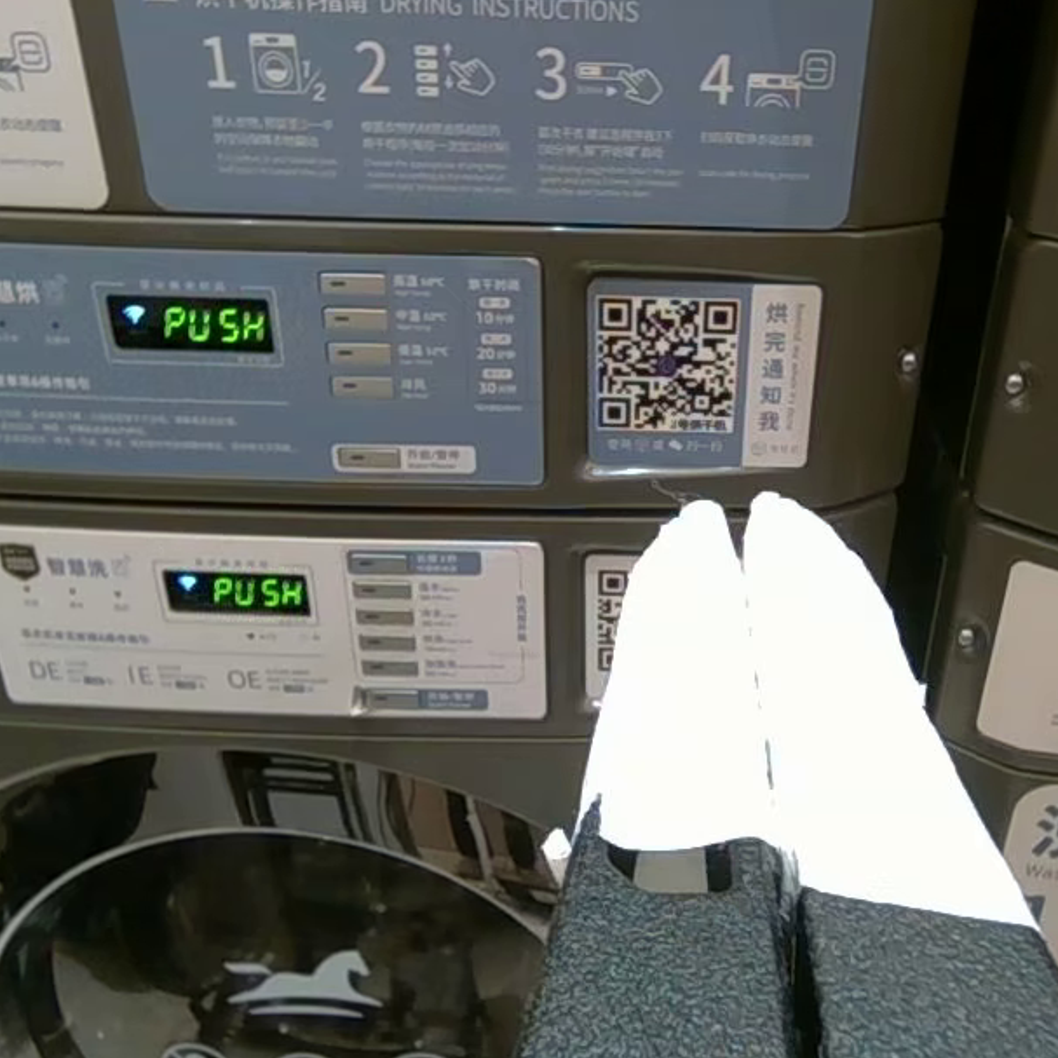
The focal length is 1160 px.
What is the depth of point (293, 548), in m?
0.544
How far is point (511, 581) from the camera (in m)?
0.557
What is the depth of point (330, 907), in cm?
69.4
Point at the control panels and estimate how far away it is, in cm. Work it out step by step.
Location: (206, 361)
Edge pixels: (201, 478), (207, 251)
Apparent span = √((207 − 201)² + (478 − 251)²) = 227 px
Actual span ≈ 10.3 cm
Depth = focal length × actual span / apparent span = 1160 × 10.3 / 227 = 52.6 cm
